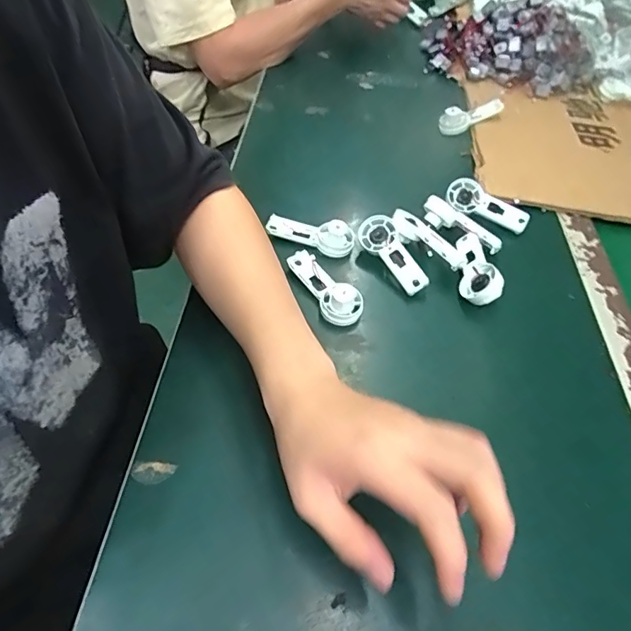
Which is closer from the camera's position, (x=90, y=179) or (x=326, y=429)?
(x=326, y=429)

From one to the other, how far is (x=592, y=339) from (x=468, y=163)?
30.1 centimetres

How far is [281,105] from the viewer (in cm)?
70.0

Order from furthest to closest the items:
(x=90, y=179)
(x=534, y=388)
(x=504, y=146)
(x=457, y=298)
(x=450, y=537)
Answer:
1. (x=504, y=146)
2. (x=457, y=298)
3. (x=534, y=388)
4. (x=90, y=179)
5. (x=450, y=537)

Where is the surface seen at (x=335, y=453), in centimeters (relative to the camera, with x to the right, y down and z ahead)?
(1.1, 7.8, 26.2)

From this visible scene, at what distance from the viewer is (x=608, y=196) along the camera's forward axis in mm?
653

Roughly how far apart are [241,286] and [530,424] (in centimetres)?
27.6

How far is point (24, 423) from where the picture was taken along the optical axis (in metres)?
0.35

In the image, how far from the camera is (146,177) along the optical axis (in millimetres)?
359

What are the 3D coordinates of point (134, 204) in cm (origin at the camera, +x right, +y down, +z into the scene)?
(-14.0, -8.6, 36.0)

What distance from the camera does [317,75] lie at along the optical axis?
768 mm

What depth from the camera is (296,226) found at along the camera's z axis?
1.649 ft

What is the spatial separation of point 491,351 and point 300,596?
271 mm

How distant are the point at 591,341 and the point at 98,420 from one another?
0.47 m

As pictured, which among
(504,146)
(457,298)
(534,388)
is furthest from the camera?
(504,146)

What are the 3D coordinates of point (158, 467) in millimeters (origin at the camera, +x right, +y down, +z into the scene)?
(-115, 111, 342)

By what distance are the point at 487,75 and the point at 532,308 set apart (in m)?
0.49

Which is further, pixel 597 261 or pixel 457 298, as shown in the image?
pixel 597 261

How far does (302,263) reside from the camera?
1.561ft

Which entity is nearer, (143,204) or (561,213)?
(143,204)

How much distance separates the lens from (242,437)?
0.36 metres

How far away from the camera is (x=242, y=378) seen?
15.46 inches

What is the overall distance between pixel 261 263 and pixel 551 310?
30.3cm
